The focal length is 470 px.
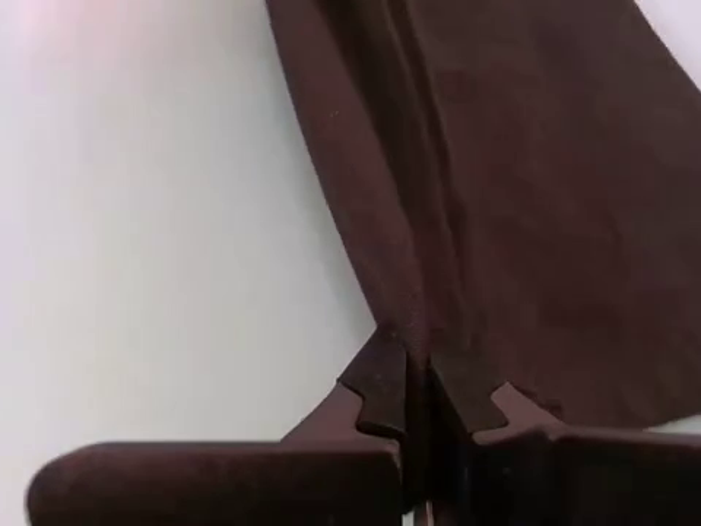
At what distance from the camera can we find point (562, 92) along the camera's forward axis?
17.3cm

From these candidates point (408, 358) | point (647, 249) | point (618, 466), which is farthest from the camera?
point (647, 249)

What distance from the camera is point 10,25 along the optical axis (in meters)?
0.22

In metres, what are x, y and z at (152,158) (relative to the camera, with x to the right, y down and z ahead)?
(-0.078, -0.041, 0.186)

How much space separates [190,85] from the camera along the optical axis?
7.67 inches

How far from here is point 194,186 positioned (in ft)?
0.59

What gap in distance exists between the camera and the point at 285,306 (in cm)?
16.2

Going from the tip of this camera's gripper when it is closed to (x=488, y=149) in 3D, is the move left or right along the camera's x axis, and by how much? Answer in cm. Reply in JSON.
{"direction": "right", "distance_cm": 3.8}

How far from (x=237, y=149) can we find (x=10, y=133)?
0.10 metres

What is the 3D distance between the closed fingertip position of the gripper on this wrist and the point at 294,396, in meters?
0.06

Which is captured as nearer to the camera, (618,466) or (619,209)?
(618,466)

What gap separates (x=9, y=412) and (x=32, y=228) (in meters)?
0.07

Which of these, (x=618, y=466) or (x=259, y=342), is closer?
(x=618, y=466)

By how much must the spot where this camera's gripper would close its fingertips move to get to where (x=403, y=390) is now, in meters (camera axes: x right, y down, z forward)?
(-0.002, 0.001, -0.036)

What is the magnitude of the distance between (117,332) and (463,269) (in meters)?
0.12

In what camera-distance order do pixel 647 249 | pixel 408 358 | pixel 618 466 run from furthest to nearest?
pixel 647 249 → pixel 408 358 → pixel 618 466

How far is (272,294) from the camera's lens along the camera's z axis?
0.16m

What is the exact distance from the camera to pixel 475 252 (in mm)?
157

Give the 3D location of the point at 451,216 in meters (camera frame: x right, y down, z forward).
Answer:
(0.034, -0.015, 0.159)

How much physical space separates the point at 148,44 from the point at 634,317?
0.712 feet

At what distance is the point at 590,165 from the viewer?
6.49 inches

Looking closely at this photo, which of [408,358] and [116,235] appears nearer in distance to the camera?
[408,358]

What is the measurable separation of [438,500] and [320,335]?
0.08m

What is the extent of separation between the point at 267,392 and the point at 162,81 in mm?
136

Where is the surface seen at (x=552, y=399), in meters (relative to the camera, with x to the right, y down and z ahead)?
(0.062, 0.042, 0.145)

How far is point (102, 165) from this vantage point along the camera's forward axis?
0.19m

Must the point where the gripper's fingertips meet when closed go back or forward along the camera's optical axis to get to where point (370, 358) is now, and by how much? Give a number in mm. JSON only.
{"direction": "back", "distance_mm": 24}
